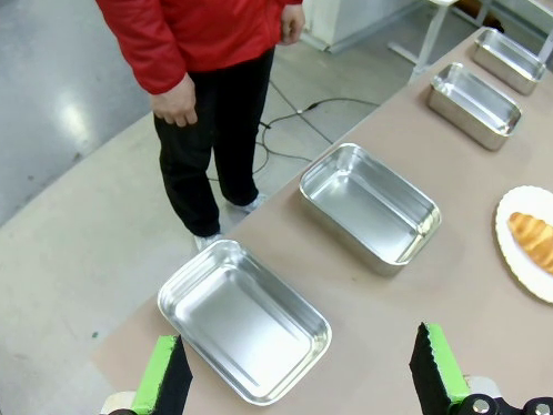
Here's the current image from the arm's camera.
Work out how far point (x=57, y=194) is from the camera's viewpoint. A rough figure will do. 5 feet
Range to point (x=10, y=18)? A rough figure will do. 8 feet
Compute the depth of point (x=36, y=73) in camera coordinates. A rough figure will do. 7 feet
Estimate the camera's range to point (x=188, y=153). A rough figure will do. 3 feet
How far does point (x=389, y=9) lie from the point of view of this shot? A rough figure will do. 8 feet
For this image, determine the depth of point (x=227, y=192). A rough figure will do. 5 feet
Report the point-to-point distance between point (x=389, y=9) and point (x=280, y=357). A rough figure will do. 8 feet
